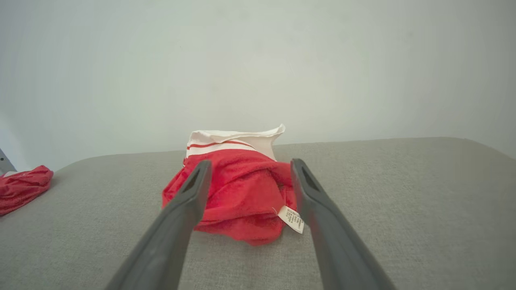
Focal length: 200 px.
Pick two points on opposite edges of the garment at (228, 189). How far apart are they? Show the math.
Real span ~ 12.0 cm
Edge pixels: (224, 131), (232, 237)
Apparent span = sqrt((232 - 224)**2 + (237 - 131)**2) = 106 px
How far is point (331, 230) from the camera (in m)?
0.07
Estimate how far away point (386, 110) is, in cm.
54.3
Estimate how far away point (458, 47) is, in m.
0.45
